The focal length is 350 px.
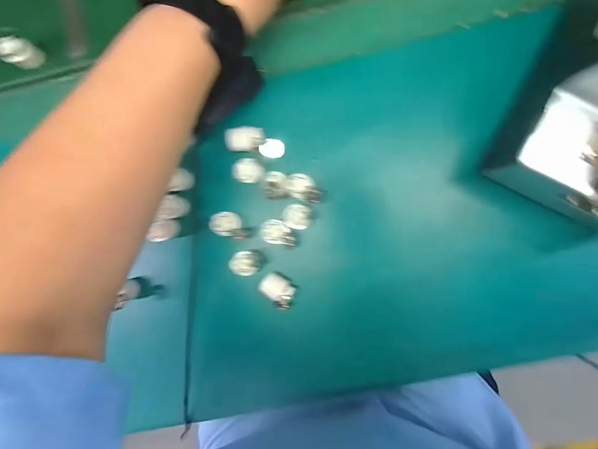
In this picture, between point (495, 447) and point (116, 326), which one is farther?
point (495, 447)

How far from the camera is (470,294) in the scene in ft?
1.368

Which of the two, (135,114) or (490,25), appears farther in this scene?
(490,25)

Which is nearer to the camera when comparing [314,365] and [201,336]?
[201,336]

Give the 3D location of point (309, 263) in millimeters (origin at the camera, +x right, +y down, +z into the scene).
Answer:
(13, 49, 434)

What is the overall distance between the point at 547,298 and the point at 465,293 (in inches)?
3.33

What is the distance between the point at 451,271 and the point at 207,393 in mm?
312

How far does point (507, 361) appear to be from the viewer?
1.280 feet

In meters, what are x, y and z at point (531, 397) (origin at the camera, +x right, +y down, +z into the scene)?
(0.354, 0.262, 0.513)

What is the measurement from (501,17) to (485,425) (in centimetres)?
43.2

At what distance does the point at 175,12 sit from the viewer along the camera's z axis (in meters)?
0.230

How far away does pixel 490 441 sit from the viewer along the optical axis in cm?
38.8

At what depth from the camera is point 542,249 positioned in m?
0.369

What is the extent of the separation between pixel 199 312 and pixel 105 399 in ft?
0.577

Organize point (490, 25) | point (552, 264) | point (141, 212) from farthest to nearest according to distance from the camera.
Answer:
point (552, 264) > point (490, 25) > point (141, 212)

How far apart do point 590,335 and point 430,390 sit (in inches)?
7.11

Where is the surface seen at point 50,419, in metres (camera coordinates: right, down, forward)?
(-0.110, 0.086, 0.162)

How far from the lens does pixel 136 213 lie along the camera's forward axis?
229mm

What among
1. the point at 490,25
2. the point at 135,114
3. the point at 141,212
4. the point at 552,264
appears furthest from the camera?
the point at 552,264

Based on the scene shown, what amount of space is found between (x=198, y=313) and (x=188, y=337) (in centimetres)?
2.5

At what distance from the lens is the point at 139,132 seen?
0.212 meters

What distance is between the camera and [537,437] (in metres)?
0.494

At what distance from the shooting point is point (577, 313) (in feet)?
1.135
